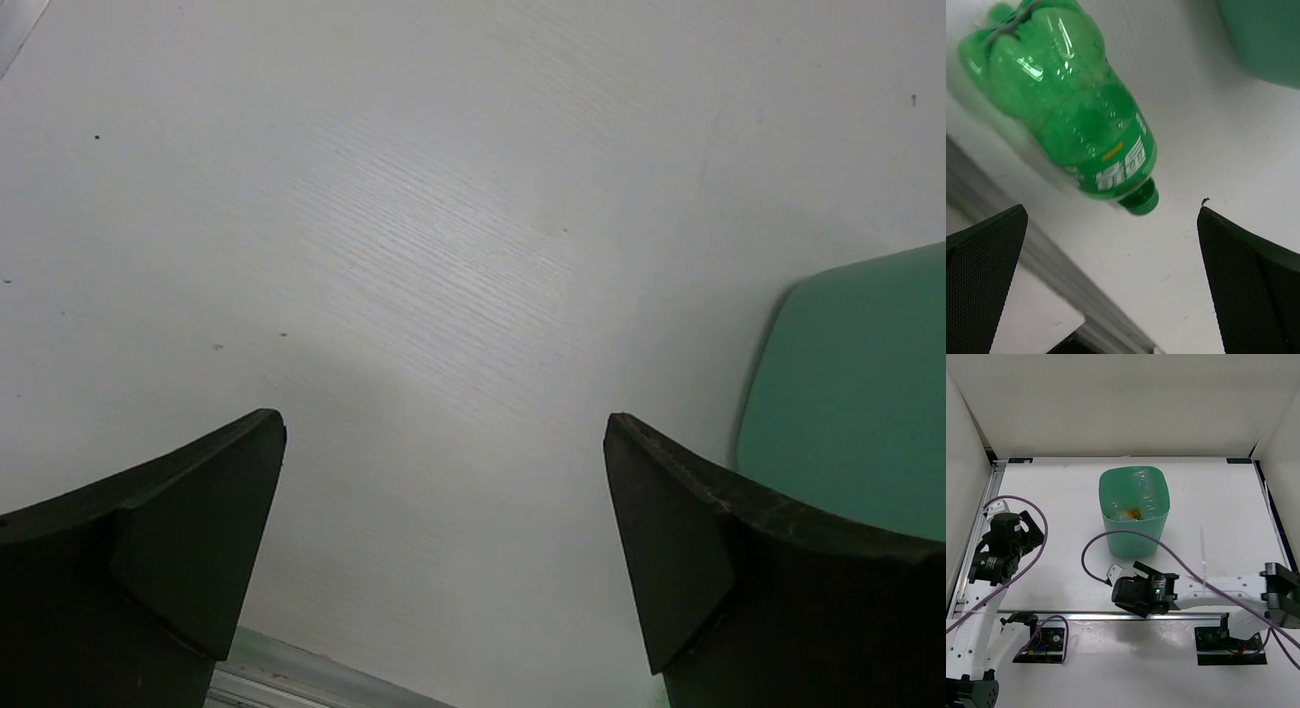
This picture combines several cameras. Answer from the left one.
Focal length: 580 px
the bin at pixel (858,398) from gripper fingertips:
10.4 in.
